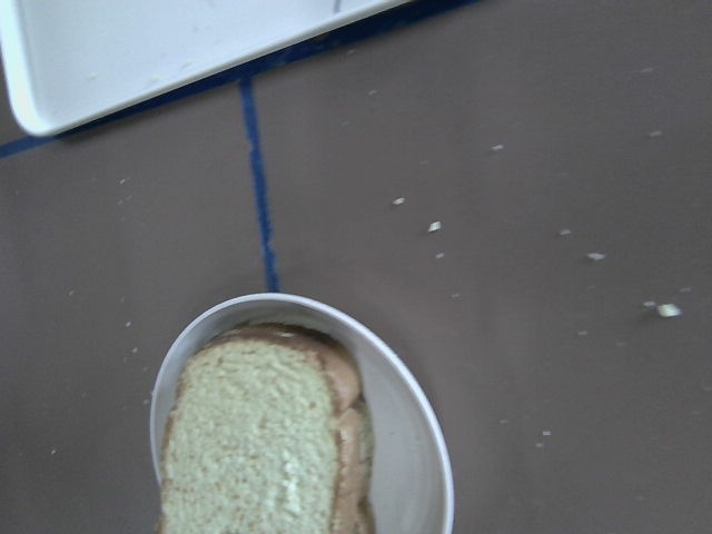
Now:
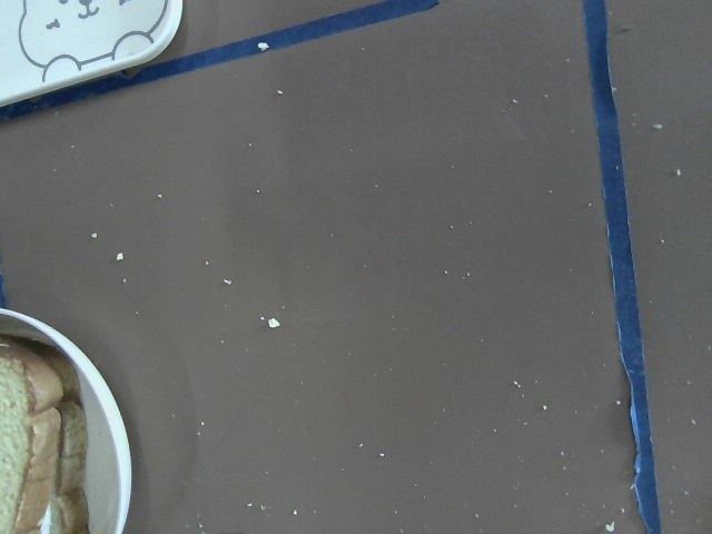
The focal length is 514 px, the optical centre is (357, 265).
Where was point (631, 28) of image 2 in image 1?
out of view
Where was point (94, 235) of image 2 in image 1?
[398, 200]
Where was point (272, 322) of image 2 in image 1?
[664, 309]
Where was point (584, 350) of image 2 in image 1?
out of view
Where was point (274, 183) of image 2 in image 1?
[679, 124]
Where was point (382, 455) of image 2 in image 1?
out of view
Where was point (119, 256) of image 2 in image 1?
[434, 226]
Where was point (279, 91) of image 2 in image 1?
out of view
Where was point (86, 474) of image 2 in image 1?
[372, 481]
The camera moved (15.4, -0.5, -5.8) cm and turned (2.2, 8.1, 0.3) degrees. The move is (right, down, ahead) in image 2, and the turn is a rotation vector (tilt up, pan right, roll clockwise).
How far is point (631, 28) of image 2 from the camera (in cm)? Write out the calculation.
Same point in image 1: out of view, so can't triangulate
Depth ≈ 24.2 cm
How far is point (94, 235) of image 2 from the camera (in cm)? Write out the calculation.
Same point in image 1: (398, 200)
Lens distortion: small
Corrected for the turn = (398, 200) rotated by (-2.2, -8.1, -0.3) degrees = (325, 220)
Parallax in x = 325 − 94 = 231 px
Pixels from centre = 325 − 357 = -32 px
Depth = (focal length × move right − pixels from centre × move ahead) ÷ parallax = (514 × 15.4 − (-32) × (-5.8)) ÷ 231 = (7915.6 − 185.6) ÷ 231 = 7730 ÷ 231 = 33.5 cm
